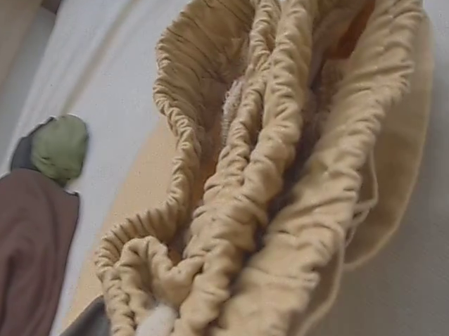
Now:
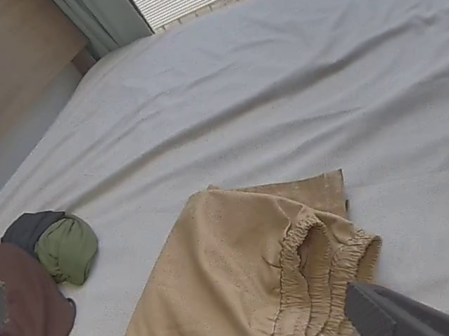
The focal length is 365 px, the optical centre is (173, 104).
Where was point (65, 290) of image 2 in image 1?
[70, 188]
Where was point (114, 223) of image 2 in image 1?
[98, 103]
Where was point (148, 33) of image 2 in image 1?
out of view
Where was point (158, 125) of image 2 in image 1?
[120, 1]
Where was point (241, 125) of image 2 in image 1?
out of view
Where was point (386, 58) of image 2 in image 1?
out of view
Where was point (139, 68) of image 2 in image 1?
out of view
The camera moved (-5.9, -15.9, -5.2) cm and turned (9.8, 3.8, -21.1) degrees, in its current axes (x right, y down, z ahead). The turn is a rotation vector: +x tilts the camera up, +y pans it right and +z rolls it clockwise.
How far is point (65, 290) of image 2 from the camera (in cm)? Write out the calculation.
Match in image 1: (70, 188)
Lens distortion: too large to triangulate
Estimated depth ≈ 52.1 cm
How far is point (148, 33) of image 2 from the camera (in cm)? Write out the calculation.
Match in image 1: out of view, so can't triangulate
Estimated depth ≈ 141.4 cm
